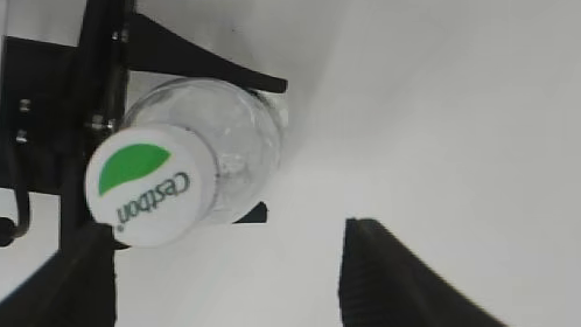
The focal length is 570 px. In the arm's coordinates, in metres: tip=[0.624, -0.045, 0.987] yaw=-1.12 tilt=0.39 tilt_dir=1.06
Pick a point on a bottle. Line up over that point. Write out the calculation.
Bottle: pixel (191, 158)
Going straight down, the gripper lands at: (305, 151)
Error right in the picture ≈ -0.011 m
Error up in the picture ≈ 0.020 m
Picture right, in the arm's axes = (cos(yaw), sin(yaw)) = (cos(-1.12), sin(-1.12)) = (0.436, -0.900)
Picture up, in the arm's axes = (-sin(yaw), cos(yaw)) = (0.900, 0.436)
Move = error right × picture right + error up × picture up = -0.011 × (0.436, -0.900) + 0.020 × (0.900, 0.436) = (0.013, 0.019) m
Target = tip + move = (0.624, -0.045) + (0.013, 0.019) = (0.637, -0.026) m
Distance to move = √(0.013² + 0.019²) = 0.023 m
Lined up before the move (within 0.02 m)? 0.023 ≥ 0.02, so no
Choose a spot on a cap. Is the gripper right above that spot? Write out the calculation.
Cap: pixel (151, 181)
Going straight down, the gripper lands at: (305, 151)
Error right in the picture ≈ -0.021 m
Error up in the picture ≈ 0.014 m, ignoring height (the point only appears below the landing spot because of the viewpoint)
Picture right, in the arm's axes = (cos(yaw), sin(yaw)) = (cos(-1.12), sin(-1.12)) = (0.436, -0.900)
Picture up, in the arm's axes = (-sin(yaw), cos(yaw)) = (0.900, 0.436)
Move = error right × picture right + error up × picture up = -0.021 × (0.436, -0.900) + 0.014 × (0.900, 0.436) = (0.003, 0.025) m
Target = tip + move = (0.624, -0.045) + (0.003, 0.025) = (0.627, -0.020) m
Distance to move = √(0.003² + 0.025²) = 0.025 m
Lined up (within 0.02 m)? 0.025 ≥ 0.02, so no
